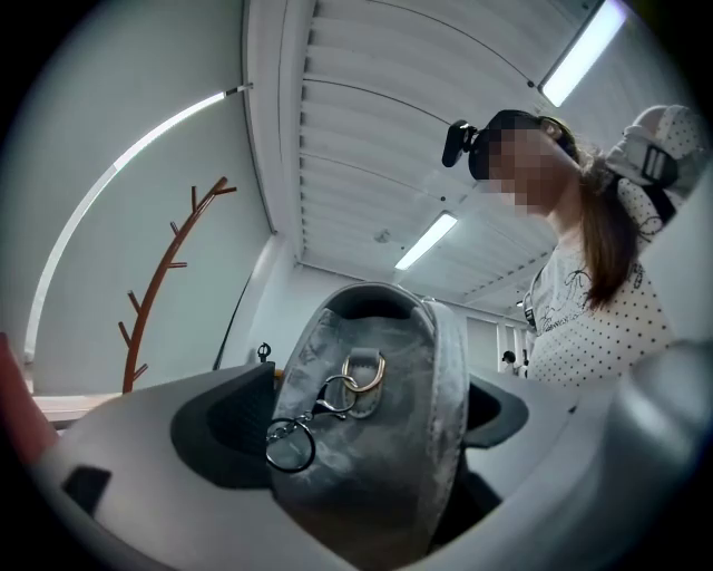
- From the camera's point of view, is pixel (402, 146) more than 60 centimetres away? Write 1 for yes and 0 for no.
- 1
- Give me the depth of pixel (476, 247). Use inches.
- 85.6 inches.
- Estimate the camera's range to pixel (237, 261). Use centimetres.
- Maybe 158.8 centimetres.
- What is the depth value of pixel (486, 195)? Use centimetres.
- I'd estimate 146.7 centimetres.
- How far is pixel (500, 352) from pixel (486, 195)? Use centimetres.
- Estimated: 408.2 centimetres.
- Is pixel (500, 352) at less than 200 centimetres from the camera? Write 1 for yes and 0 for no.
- 0
